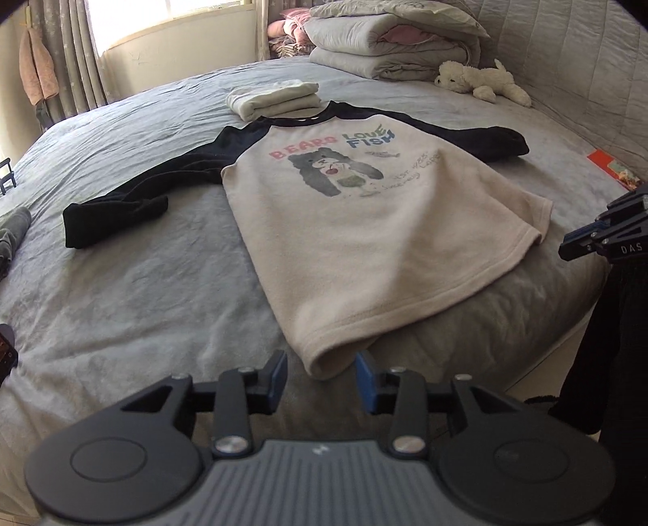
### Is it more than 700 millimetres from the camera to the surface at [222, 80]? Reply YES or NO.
YES

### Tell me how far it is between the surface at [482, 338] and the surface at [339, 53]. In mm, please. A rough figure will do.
1181 millimetres

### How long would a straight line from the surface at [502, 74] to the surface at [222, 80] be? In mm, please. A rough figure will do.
1031 millimetres

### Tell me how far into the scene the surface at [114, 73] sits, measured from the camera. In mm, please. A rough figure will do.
1583 millimetres

